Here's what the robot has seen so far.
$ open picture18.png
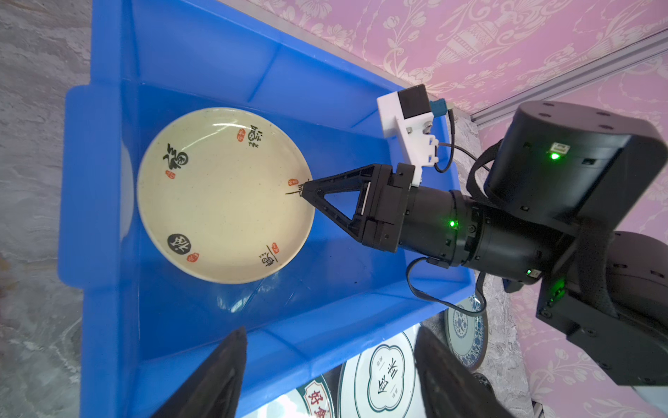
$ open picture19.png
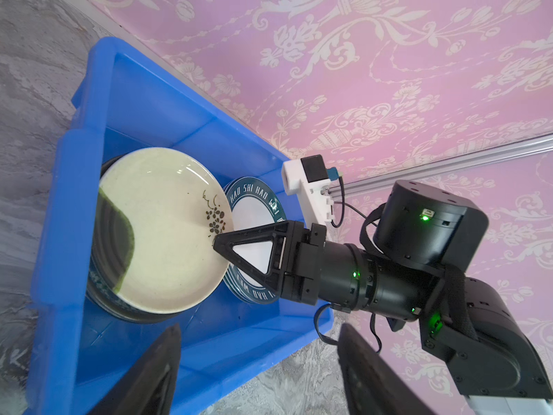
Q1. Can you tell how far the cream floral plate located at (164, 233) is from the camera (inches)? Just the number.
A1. 8.9

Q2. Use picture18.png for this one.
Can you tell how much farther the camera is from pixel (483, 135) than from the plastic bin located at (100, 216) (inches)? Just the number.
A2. 23.9

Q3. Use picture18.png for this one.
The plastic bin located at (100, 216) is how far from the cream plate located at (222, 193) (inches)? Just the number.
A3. 4.5

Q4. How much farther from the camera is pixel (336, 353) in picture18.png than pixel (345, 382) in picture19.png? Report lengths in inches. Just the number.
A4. 3.3

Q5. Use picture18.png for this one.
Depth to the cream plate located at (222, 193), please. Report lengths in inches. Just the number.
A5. 8.7

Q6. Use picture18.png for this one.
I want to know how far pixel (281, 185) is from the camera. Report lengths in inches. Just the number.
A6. 10.2

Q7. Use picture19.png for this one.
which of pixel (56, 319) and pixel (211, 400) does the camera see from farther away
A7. pixel (211, 400)

